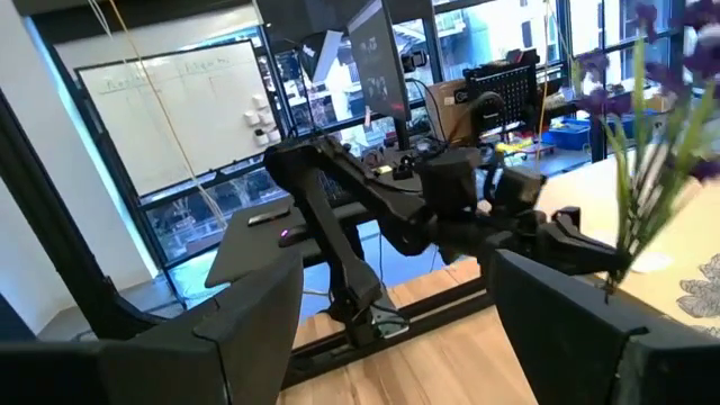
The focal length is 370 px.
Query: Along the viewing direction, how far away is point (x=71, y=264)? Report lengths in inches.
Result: 19.7 in
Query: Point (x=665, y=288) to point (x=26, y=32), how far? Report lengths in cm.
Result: 379.2 cm
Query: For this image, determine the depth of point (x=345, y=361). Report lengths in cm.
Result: 67.4 cm
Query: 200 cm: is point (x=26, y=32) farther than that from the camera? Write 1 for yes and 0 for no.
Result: 1
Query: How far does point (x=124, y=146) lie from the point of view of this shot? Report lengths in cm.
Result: 260.9 cm
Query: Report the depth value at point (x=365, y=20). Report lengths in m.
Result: 1.076 m
